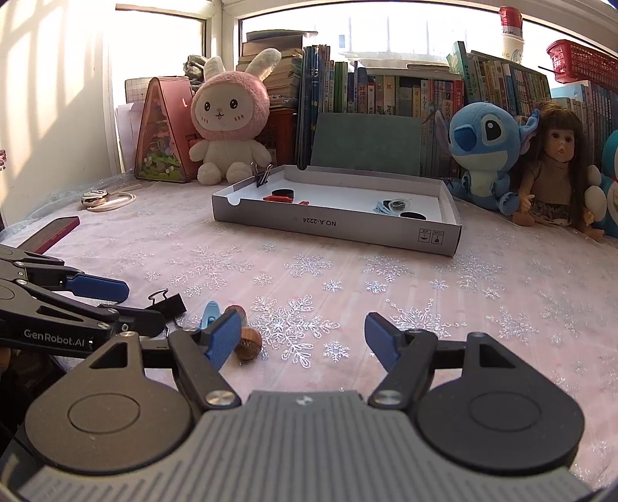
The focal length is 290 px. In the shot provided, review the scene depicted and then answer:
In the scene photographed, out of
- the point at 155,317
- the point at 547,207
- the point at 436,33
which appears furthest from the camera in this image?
the point at 436,33

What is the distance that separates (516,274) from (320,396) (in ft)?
0.940

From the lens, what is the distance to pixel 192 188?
1.703 feet

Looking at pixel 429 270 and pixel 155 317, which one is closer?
pixel 155 317

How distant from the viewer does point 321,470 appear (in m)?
0.037

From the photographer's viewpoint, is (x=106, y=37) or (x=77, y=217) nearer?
(x=77, y=217)

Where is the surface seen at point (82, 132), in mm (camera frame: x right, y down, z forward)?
(-503, -256, 464)

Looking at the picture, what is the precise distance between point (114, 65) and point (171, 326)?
28.25 inches

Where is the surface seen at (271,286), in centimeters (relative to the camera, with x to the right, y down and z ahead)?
(-2.9, 3.4, 24.0)

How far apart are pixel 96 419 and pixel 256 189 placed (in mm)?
436

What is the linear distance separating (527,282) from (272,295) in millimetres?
254

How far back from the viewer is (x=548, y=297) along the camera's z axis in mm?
204

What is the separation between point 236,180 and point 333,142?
203mm

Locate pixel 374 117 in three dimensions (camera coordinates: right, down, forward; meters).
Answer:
(0.136, -0.256, 0.523)

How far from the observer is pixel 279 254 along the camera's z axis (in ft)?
0.948

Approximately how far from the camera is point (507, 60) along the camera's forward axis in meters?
0.412

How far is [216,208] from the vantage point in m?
0.359

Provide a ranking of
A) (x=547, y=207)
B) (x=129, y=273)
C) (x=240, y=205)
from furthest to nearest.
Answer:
(x=547, y=207), (x=240, y=205), (x=129, y=273)

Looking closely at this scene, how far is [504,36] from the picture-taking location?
0.431 m

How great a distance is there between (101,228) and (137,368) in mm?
398

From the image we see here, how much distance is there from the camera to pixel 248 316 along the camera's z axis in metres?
0.206

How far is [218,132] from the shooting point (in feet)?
1.697

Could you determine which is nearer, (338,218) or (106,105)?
(338,218)
